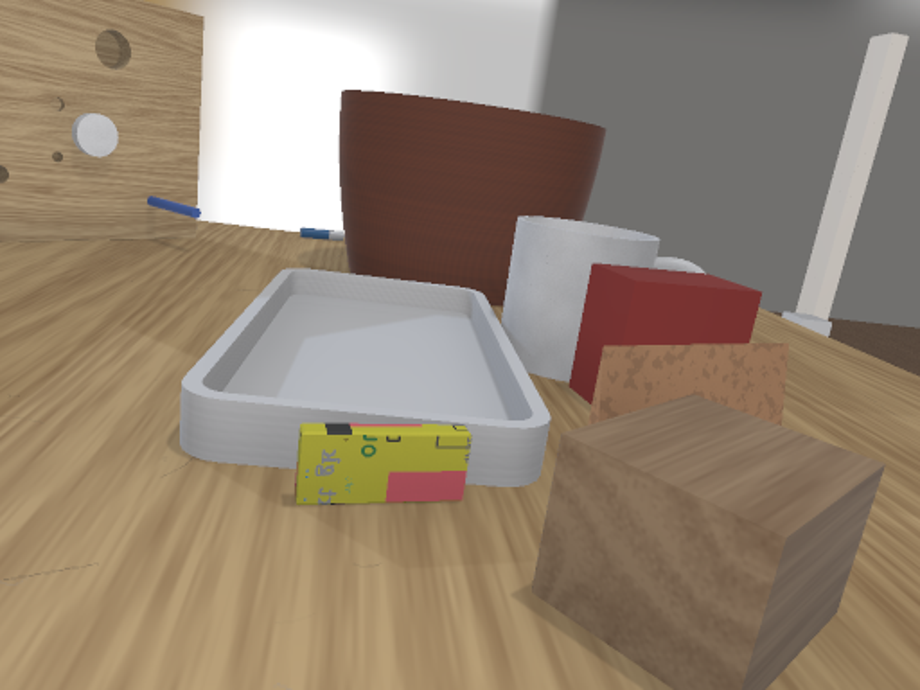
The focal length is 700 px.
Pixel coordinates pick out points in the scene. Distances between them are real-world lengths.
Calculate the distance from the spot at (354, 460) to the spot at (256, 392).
3 in
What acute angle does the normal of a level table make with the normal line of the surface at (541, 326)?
90 degrees
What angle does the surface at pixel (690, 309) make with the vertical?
0 degrees
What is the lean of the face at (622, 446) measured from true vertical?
90 degrees
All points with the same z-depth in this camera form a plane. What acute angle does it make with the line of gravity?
15 degrees
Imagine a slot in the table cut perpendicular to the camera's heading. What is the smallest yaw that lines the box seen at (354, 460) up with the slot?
17 degrees
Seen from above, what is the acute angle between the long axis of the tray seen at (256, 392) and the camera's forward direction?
7 degrees
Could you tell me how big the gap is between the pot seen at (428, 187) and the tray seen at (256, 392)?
2 in
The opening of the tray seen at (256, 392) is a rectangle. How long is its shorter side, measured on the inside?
5 in
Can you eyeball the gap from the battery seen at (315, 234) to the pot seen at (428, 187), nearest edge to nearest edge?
4 in
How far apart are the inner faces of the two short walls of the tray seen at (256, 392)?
9 in
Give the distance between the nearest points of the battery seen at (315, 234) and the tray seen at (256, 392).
11 in
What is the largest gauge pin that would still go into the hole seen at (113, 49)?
1 in
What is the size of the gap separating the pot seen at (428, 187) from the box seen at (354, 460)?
11 in
